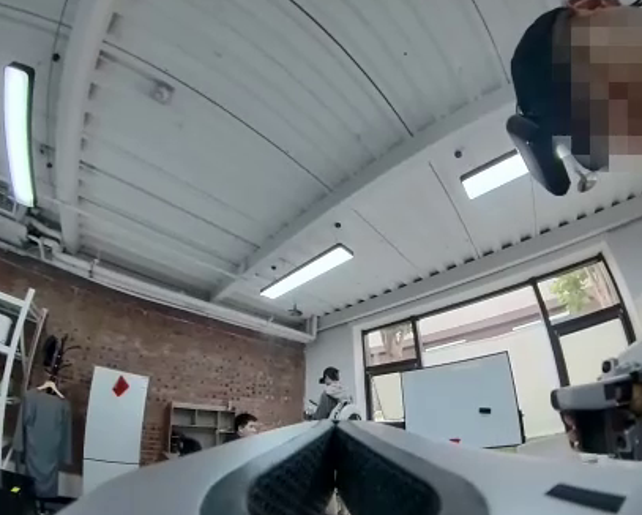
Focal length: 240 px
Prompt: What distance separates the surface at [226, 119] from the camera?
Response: 56.1 in

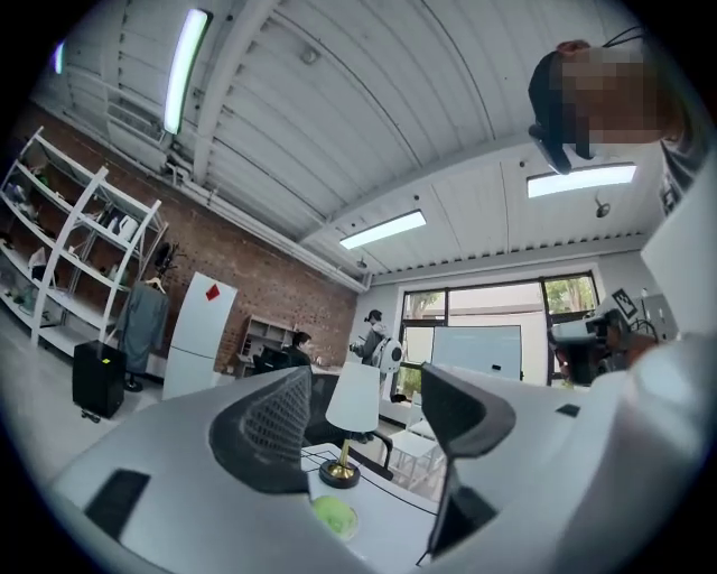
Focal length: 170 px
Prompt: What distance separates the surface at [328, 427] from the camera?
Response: 35.7 in

